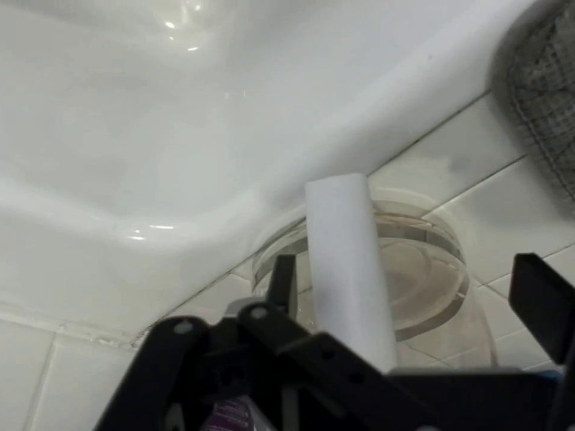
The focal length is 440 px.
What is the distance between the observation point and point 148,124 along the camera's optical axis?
13.05 inches

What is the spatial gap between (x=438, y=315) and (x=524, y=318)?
0.15 m

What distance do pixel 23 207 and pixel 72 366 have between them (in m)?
0.15

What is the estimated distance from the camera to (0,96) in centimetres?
27.6

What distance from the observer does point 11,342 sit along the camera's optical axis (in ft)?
1.10

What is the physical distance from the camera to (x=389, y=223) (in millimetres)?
252

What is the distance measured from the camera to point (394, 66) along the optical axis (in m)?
0.20

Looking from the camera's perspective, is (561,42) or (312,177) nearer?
(561,42)

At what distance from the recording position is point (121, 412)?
8.6cm

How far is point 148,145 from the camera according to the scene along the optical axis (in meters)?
0.32

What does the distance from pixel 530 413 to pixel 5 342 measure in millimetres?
359

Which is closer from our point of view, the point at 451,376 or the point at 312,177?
the point at 451,376

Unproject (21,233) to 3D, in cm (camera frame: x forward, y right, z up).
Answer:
(27.3, -15.5, -1.0)

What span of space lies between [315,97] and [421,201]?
0.287 ft

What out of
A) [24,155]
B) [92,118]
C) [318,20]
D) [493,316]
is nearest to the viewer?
[24,155]

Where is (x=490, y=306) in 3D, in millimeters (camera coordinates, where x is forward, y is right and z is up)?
(363, 174, -78)

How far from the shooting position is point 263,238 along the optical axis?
0.28 m

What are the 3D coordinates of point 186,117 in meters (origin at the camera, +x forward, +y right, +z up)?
(0.343, -0.076, 0.075)

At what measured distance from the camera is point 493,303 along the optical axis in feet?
1.18

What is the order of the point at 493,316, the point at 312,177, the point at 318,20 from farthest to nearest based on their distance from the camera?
the point at 493,316, the point at 318,20, the point at 312,177

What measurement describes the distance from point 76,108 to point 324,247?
0.22 m

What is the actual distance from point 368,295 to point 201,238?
144 mm

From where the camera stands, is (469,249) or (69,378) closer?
(469,249)
